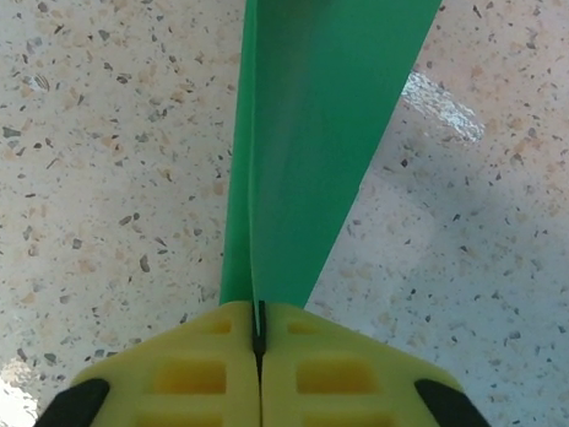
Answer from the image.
Input: I need to line up with the green paper at pixel x=362, y=41. How far sideways? In meters, please.
Output: Best guess: 0.027 m right.
Input: How far does the hand have to reach forward to get level with the green paper at pixel x=362, y=41? In meters, please.
Output: Around 0.059 m to go.
Input: In image space from the wrist cam, does the gripper go up or down toward the green paper at pixel x=362, y=41?
Output: Up, toward the green paper at pixel x=362, y=41.
